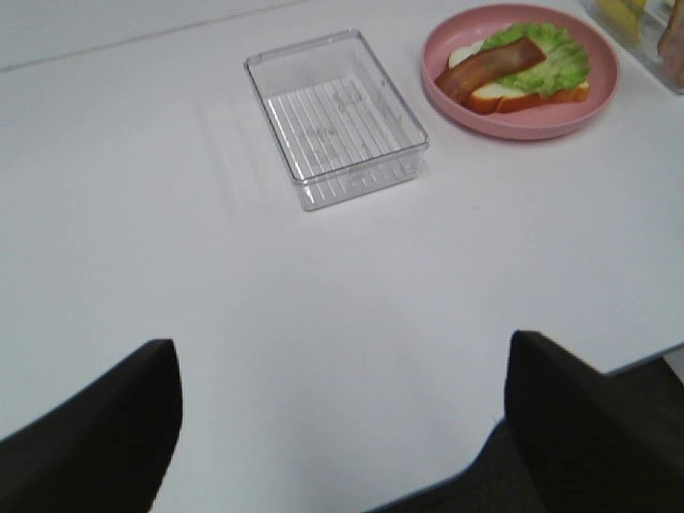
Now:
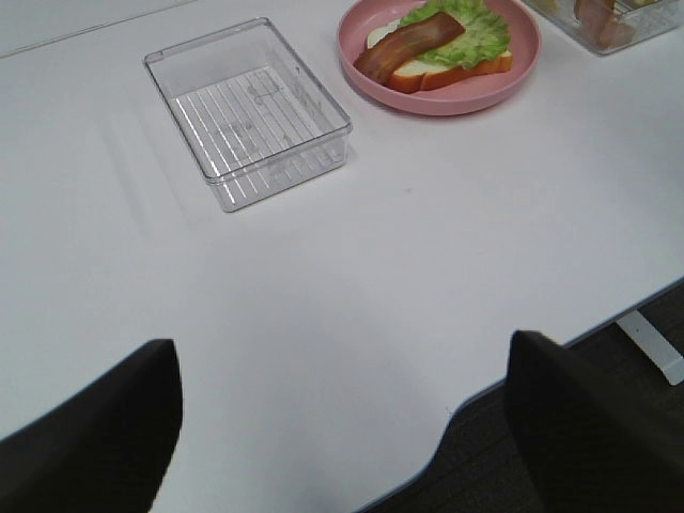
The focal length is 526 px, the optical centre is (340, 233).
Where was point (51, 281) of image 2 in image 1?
[152, 255]
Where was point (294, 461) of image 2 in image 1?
[350, 440]
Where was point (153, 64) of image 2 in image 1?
[253, 67]
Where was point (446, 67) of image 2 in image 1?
[523, 93]
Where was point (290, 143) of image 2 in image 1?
[368, 153]
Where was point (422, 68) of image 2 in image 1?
[500, 92]
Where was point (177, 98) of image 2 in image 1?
[269, 99]
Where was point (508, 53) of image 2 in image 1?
[586, 85]
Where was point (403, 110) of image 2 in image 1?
[477, 130]
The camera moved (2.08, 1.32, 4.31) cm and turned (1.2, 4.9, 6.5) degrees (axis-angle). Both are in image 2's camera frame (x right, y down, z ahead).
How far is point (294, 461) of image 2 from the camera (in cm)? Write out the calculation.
Same point in image 1: (350, 440)
Lens distortion: small
Without the rotation = (350, 440) rotated by (-1.2, -4.9, -6.5) degrees = (329, 453)
Disparity in x = 329 - 294 = 35 px
Pixels from centre = 329 - 340 = -11 px
Depth = (focal length * move right - pixels from centre * move ahead) / disparity = (526 * 2.08 - (-11) * 4.31) / 35 = (1094.08 - (-47.41)) / 35 = 1141.49 / 35 = 32.6 cm
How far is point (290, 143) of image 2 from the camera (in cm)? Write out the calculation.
Same point in image 1: (368, 153)
Lens distortion: small
Without the rotation = (368, 153) rotated by (-1.2, -4.9, -6.5) degrees = (314, 164)
Disparity in x = 314 - 290 = 24 px
Pixels from centre = 314 - 340 = -26 px
Depth = (focal length * move right - pixels from centre * move ahead) / disparity = (526 * 2.08 - (-26) * 4.31) / 24 = (1094.08 - (-112.06)) / 24 = 1206.14 / 24 = 50.3 cm
